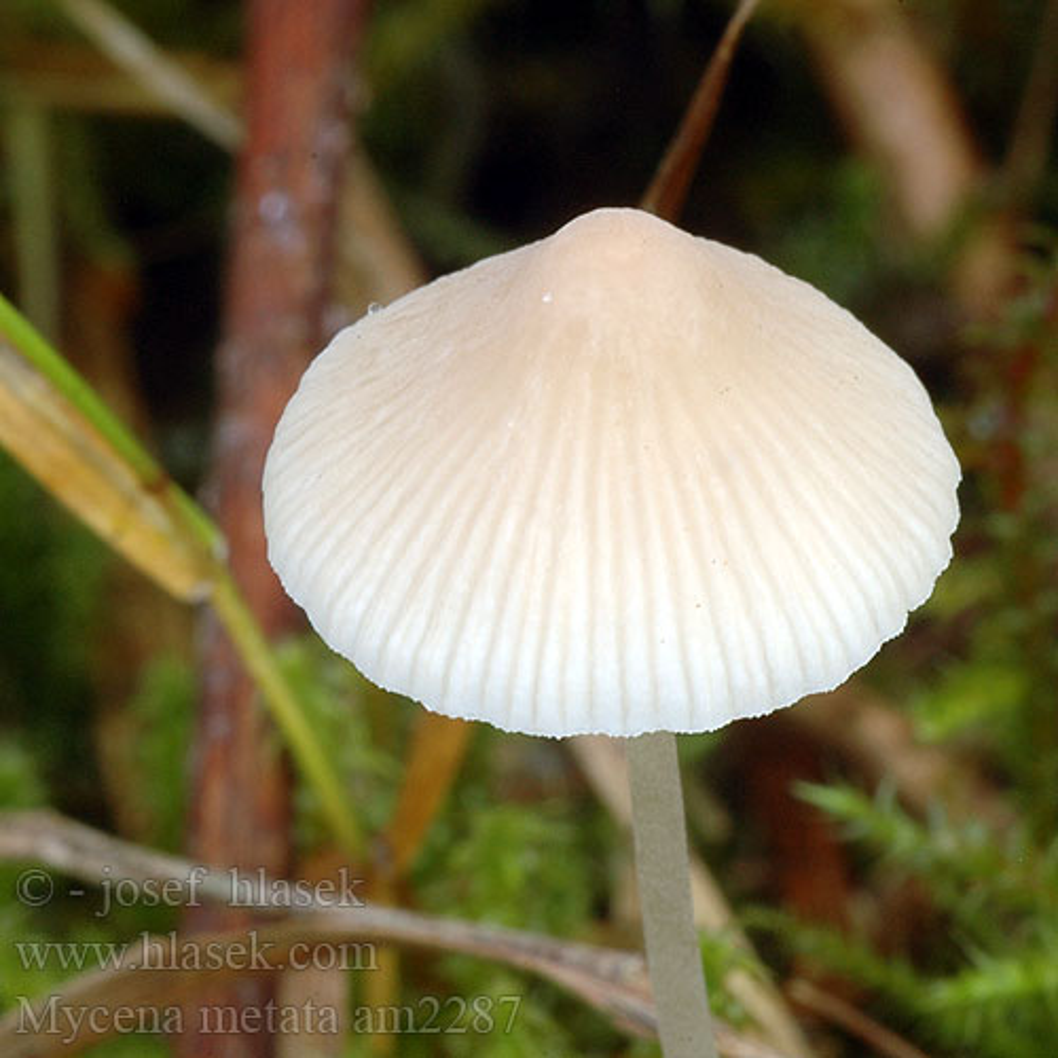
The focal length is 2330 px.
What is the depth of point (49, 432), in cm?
6.9
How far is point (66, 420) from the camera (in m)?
0.07
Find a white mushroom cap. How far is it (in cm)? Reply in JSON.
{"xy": [608, 489], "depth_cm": 5.3}
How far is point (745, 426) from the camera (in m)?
0.05
